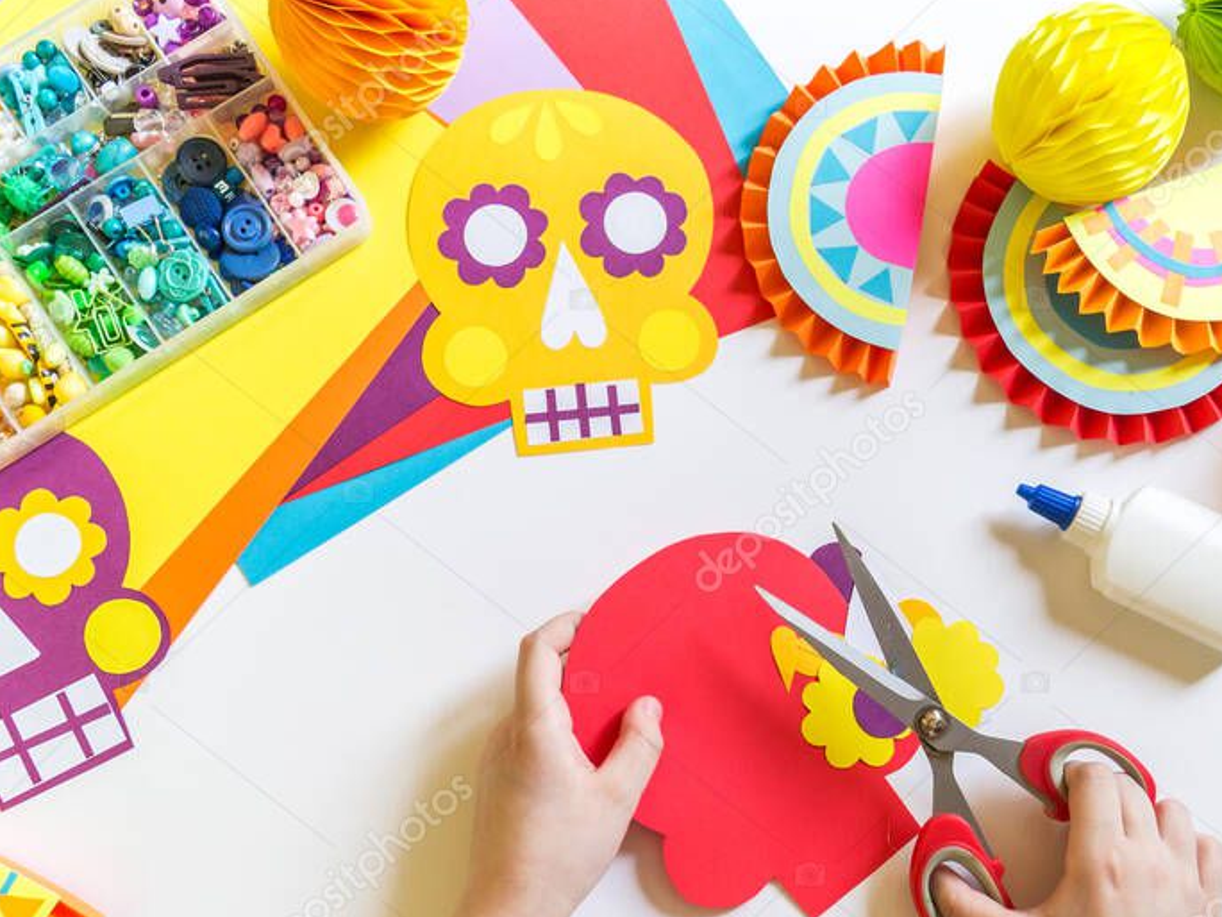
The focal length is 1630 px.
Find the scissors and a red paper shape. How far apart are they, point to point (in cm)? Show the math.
Scissors: at (947, 742), depth ≈ 60.5 cm
Red paper shape: at (731, 724), depth ≈ 62.4 cm
Difference across the image ≈ 8.0 cm
Depth difference = 62.4 − 60.5 = 1.9 cm
Straight-line distance = √(difference across the image² + depth difference²) = √(8.0² + 1.9²) = 8.2 cm
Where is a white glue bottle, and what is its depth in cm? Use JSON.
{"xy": [1176, 562], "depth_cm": 61.1}
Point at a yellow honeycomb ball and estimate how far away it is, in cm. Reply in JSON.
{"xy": [1090, 104], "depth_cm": 57.6}
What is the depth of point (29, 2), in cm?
64.1
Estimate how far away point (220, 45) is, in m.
0.62
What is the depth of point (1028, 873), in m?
0.63
